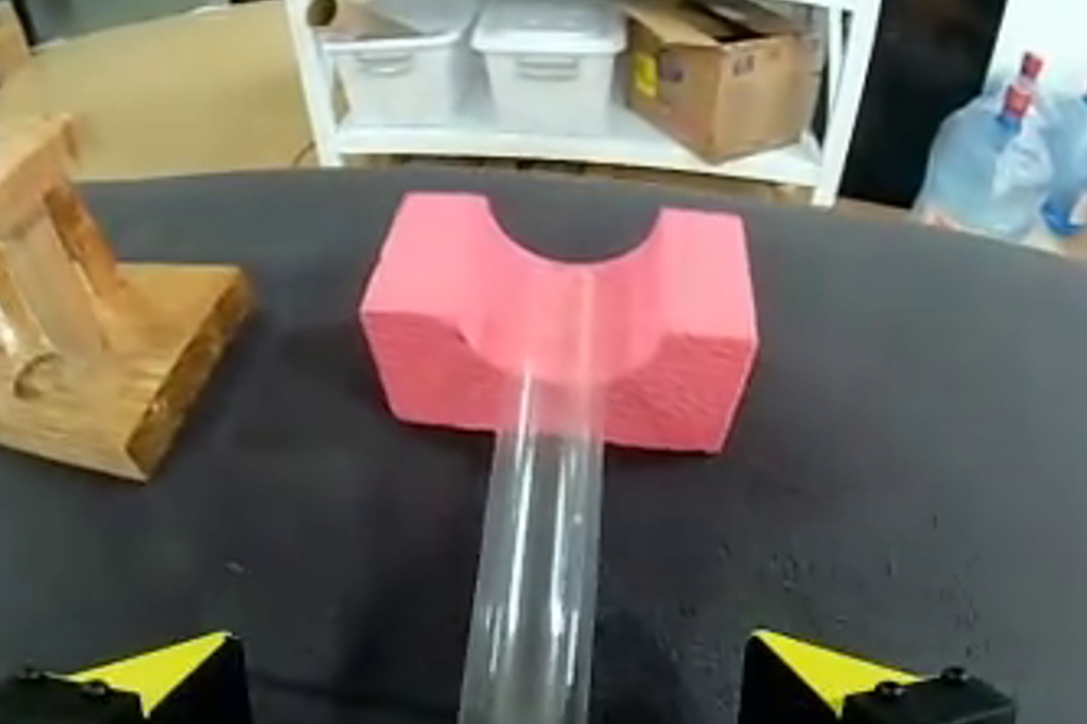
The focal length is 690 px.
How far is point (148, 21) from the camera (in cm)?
285.9
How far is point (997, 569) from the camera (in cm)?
13.3
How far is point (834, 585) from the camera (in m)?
0.14
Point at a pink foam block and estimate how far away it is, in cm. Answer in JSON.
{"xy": [465, 308], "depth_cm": 14.4}
